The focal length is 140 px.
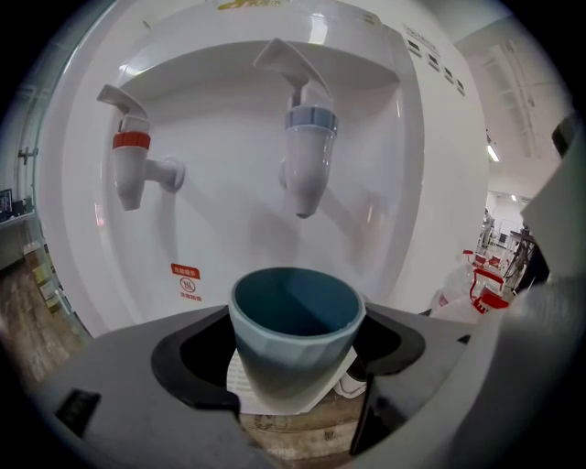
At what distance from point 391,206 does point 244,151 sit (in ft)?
0.45

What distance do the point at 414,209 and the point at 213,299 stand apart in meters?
0.24

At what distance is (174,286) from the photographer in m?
0.13

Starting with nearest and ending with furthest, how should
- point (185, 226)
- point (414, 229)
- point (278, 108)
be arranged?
point (278, 108), point (185, 226), point (414, 229)

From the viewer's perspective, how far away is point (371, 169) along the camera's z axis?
101 mm

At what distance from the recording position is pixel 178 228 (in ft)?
0.36

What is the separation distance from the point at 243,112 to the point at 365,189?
121 millimetres

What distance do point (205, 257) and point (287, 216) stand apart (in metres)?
0.09

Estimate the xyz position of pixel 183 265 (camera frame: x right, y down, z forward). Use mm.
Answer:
(-116, 32, 122)

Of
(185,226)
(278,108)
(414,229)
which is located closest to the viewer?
(278,108)

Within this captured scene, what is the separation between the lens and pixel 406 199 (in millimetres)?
113

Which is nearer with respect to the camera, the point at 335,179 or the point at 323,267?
the point at 335,179

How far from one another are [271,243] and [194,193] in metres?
0.08

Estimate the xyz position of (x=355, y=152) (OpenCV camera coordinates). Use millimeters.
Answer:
(51, -68, 98)

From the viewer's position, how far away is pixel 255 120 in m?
0.09

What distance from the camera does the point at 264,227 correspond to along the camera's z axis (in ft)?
0.38

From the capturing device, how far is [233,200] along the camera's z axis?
10.8 cm

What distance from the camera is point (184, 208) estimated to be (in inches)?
4.17

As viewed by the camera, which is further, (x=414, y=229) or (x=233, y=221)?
(x=414, y=229)

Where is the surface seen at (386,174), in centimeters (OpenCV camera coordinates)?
(8.3, -5.4, 10.3)

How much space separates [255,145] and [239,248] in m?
0.09

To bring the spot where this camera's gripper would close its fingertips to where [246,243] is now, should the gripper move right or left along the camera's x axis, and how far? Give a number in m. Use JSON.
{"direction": "left", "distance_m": 0.050}

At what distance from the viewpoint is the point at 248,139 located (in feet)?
0.31

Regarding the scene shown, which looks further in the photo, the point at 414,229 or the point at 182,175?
the point at 414,229

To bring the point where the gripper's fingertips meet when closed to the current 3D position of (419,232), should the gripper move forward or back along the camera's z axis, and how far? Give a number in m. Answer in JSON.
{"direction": "forward", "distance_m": 0.030}

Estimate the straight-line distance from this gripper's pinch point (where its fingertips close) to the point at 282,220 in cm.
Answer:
6.8

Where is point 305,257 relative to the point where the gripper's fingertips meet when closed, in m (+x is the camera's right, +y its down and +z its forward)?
(0.003, -0.032, 0.017)
